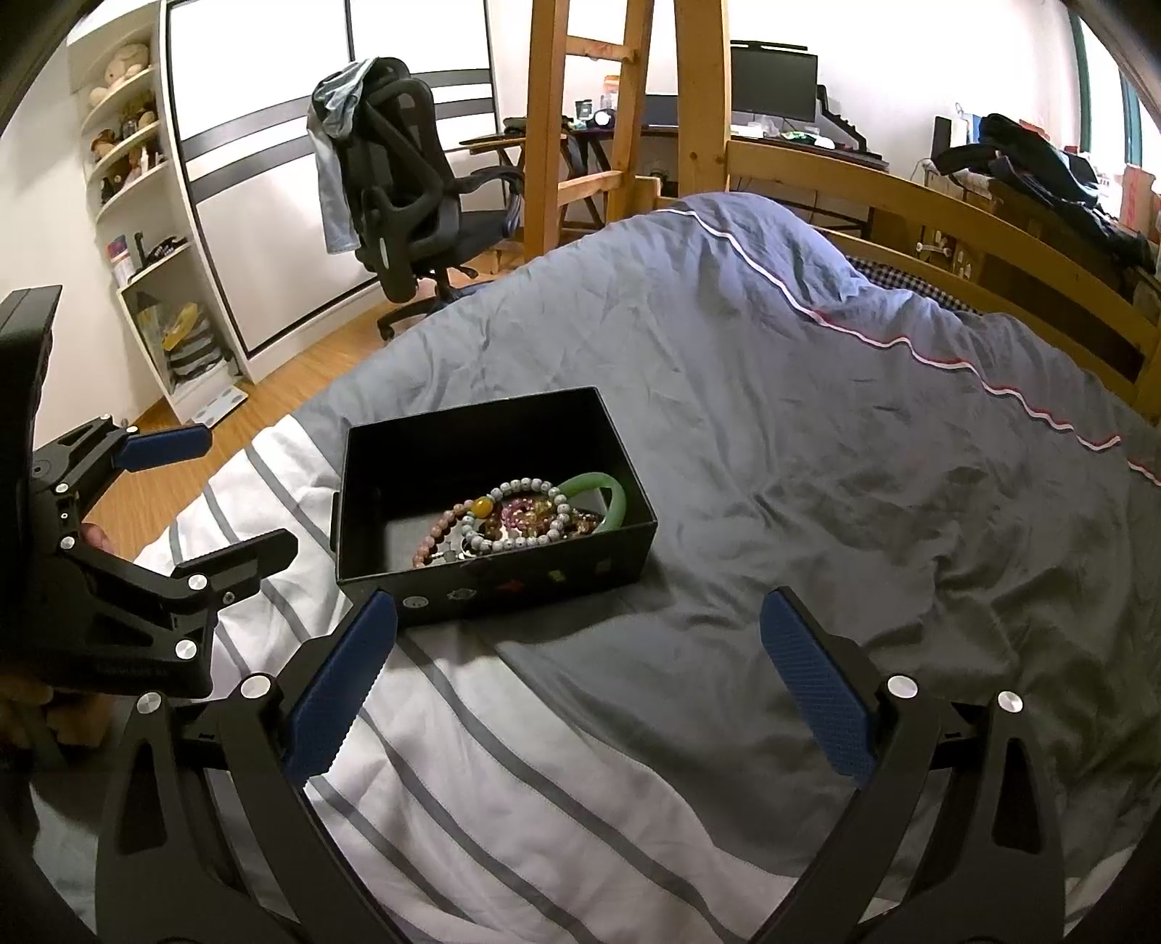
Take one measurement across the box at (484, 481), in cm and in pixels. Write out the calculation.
Physical size: about 13.3 cm
Edges: (471, 405), (507, 609)
Apparent size = sqrt((507 - 471)^2 + (609 - 405)^2) = 207 px
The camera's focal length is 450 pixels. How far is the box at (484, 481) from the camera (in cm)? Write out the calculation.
Depth = focal length * physical size / apparent size = 450 * 13.3 / 207 = 28.9 cm
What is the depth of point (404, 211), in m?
1.130
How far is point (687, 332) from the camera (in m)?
0.415
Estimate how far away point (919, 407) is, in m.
0.342
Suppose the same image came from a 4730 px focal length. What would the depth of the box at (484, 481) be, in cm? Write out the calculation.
Depth = focal length * physical size / apparent size = 4730 * 13.3 / 207 = 303.9 cm
